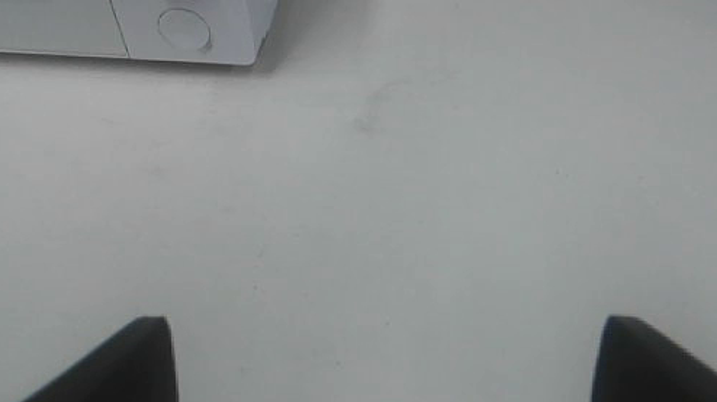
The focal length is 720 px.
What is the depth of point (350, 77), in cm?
54.6
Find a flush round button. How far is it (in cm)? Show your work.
Pixel: (182, 26)
Opposite edges: (158, 29), (209, 29)
Size in pixels = 209 - 158 = 51 px
True size ~ 3.6 cm
Depth = focal length * true size / size in pixels = 720 * 3.6 / 51 = 50.8 cm
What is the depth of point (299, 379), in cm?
38.7
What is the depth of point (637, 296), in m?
0.422
